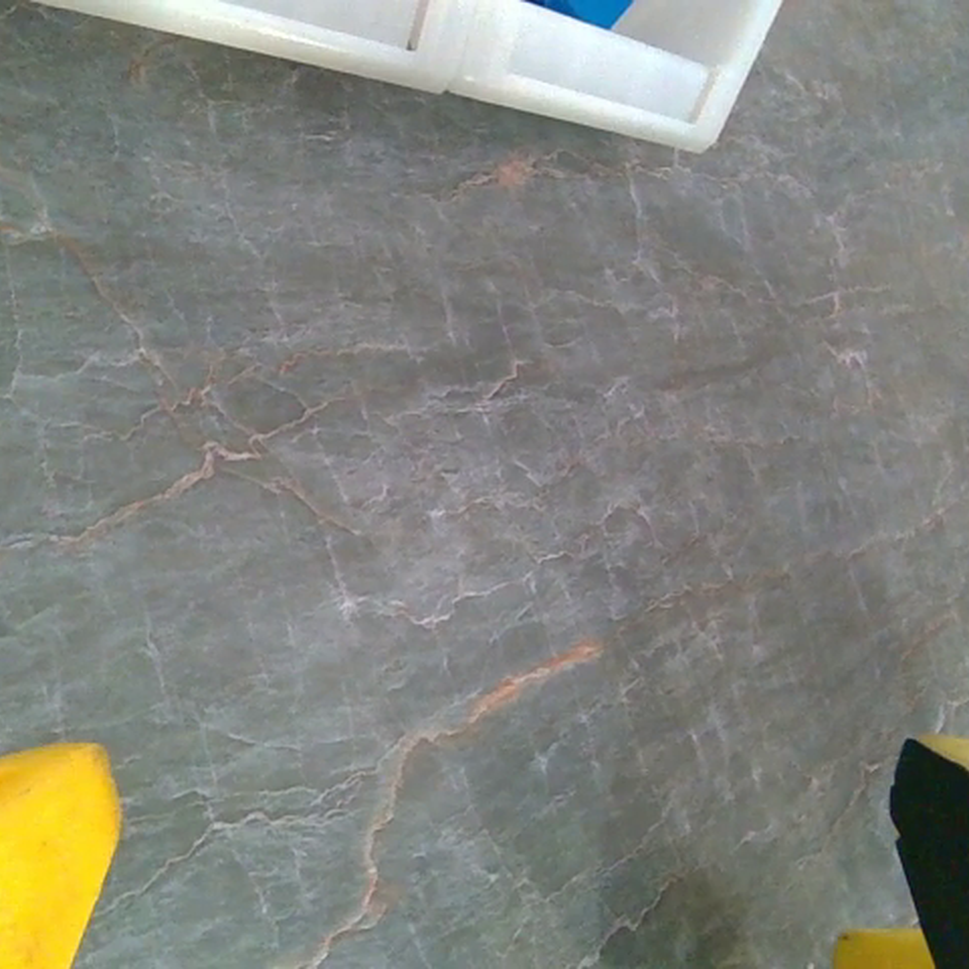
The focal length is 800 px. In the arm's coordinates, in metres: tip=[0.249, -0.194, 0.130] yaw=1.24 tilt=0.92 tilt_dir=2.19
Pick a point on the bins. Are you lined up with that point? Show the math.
Bins: at (582, 73)
Going straight down, the gripper lands at: (200, 736)
Offset right in the picture ≈ 0.092 m
Offset up in the picture ≈ 0.202 m
Picture right, in the arm's axes = (cos(yaw), sin(yaw)) = (cos(1.24), sin(1.24)) = (0.325, 0.946)
Picture up, in the arm's axes = (-sin(yaw), cos(yaw)) = (-0.946, 0.325)
Move = offset right × picture right + offset up × picture up = 0.092 × (0.325, 0.946) + 0.202 × (-0.946, 0.325) = (-0.161, 0.153) m
Goal = tip + move = (0.249, -0.194) + (-0.161, 0.153) = (0.088, -0.041) m
Distance to move = √((-0.161)² + 0.153²) = 0.222 m
Lined up (within 0.02 m)? 0.222 ≥ 0.02, so no
